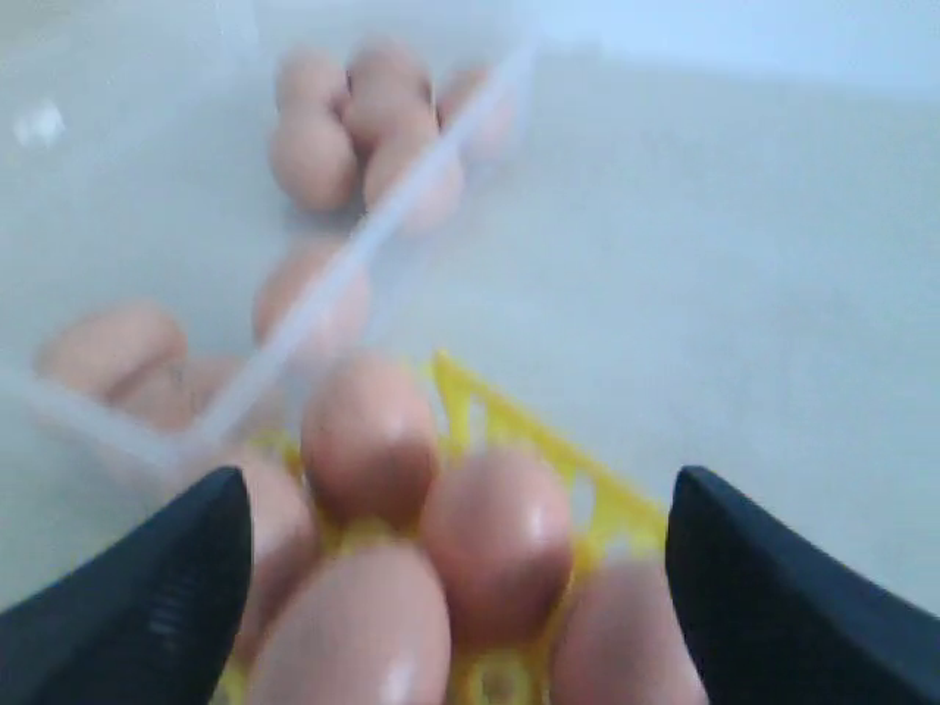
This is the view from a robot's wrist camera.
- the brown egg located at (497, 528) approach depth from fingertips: 1.7 inches
